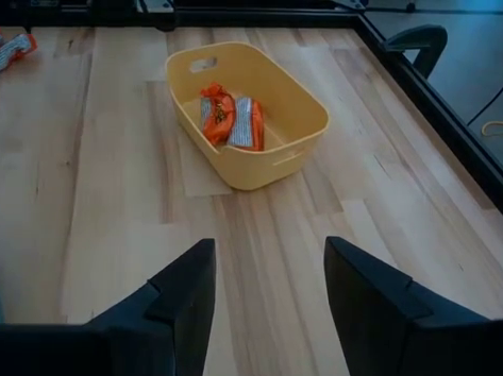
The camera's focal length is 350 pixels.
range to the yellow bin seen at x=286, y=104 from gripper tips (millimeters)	259
